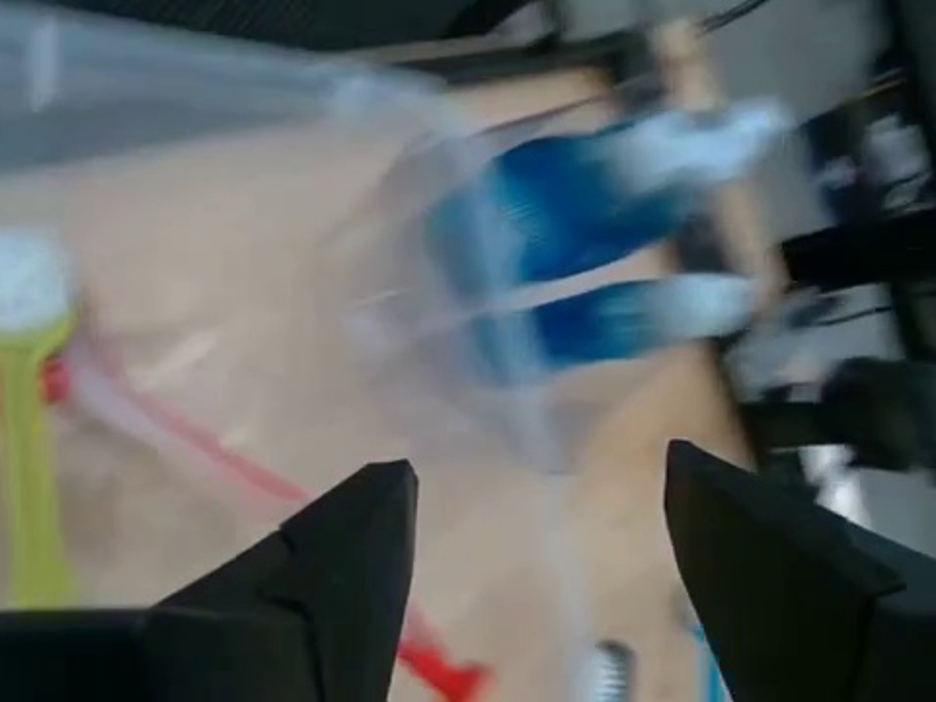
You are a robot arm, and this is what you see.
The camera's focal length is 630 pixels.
The separation between the fingertips and the yellow brush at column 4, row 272 measures 25.3 centimeters.
